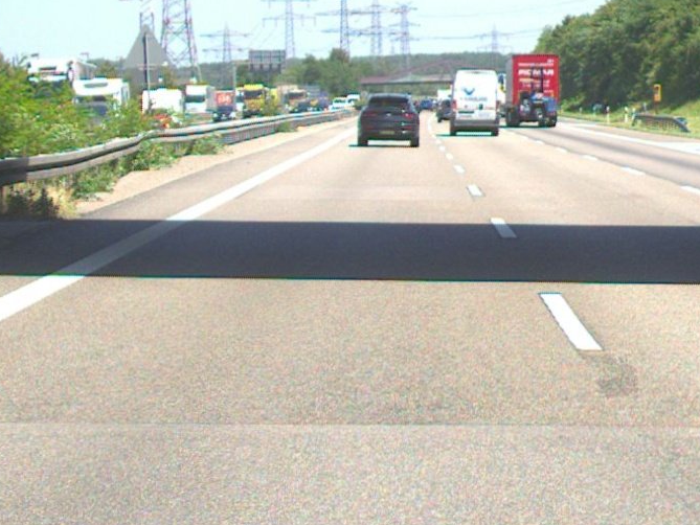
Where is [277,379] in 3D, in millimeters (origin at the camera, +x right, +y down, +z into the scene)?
(-388, 629, 19488)

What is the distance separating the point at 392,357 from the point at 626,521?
832 centimetres

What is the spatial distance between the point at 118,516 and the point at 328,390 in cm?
572

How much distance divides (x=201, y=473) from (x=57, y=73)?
45.9m

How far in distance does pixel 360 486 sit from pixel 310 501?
0.52 meters

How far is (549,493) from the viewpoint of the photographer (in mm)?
14022

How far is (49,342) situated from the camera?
2217 cm

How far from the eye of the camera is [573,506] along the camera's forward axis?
13424 mm

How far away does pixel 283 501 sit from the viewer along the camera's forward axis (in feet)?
44.7

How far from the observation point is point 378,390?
1875cm

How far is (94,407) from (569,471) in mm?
3734

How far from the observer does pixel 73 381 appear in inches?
758

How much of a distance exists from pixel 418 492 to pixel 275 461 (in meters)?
1.22

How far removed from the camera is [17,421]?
1694 centimetres

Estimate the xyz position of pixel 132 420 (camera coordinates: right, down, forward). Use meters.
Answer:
(-1.03, 0.74, 17.09)

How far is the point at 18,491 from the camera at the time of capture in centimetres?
1397

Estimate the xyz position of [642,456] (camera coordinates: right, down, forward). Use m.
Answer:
(1.26, 0.83, 15.35)

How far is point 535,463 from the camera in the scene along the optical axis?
48.5 ft
